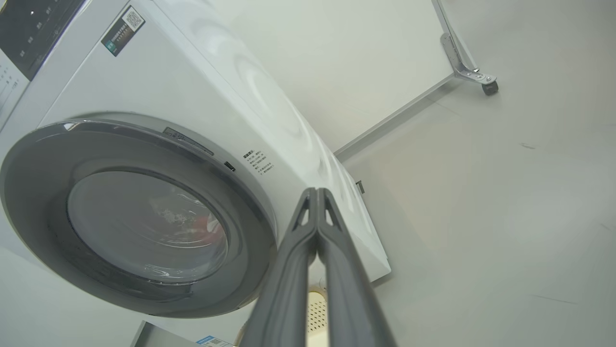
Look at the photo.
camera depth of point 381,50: 814 millimetres
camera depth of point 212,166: 334 millimetres
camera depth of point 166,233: 477 millimetres
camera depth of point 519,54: 803 millimetres
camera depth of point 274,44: 782 millimetres
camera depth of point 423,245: 571 millimetres
